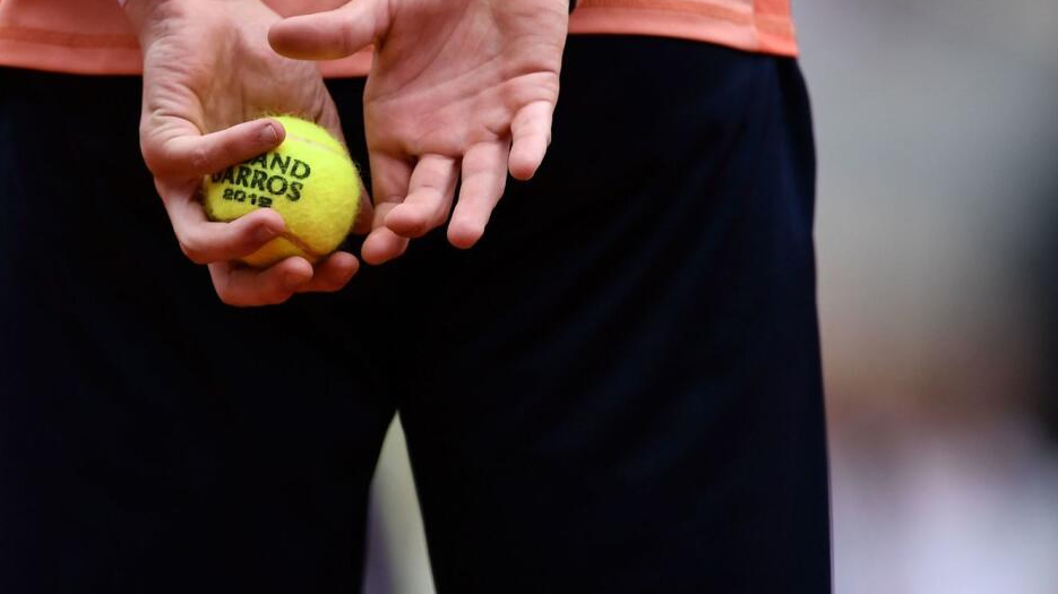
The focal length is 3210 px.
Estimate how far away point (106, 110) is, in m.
1.250
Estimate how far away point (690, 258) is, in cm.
123.4
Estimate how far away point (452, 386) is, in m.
1.237
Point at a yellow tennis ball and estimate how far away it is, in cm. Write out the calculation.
Pixel: (292, 192)
Edges: (205, 205), (361, 181)
Span in the image = √((361 - 205)² + (205 - 181)²) = 158 px
Physical span ≈ 5.9 cm
Distance = focal length · physical span / span in the image = 3210 · 5.9 / 158 = 119.9 cm
